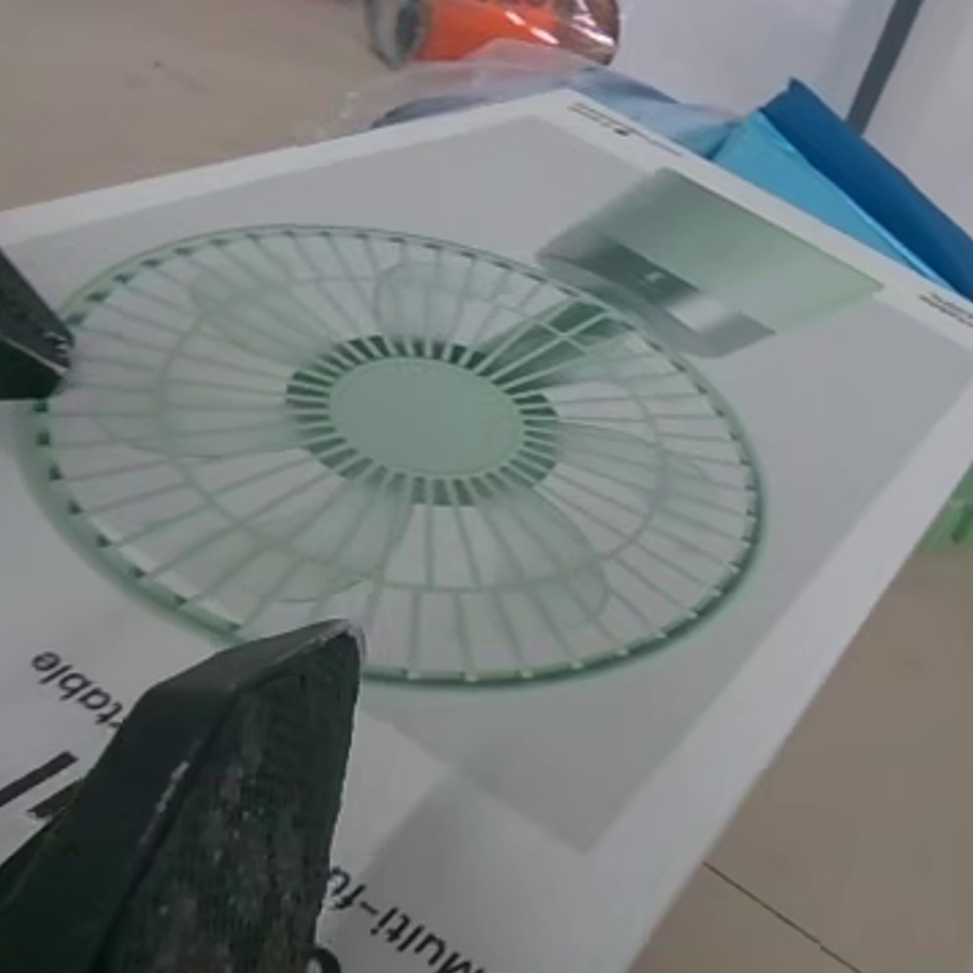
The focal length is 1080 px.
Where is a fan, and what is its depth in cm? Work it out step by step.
Location: (402, 434)
Edge pixels: (75, 368), (754, 552)
Apparent size = sqrt((754 - 75)^2 + (552 - 368)^2) = 703 px
Actual size ≈ 10.4 cm
Distance = focal length * actual size / apparent size = 1080 * 10.4 / 703 = 16.0 cm
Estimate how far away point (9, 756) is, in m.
0.11
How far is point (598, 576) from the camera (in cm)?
15.2
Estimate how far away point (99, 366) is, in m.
0.16
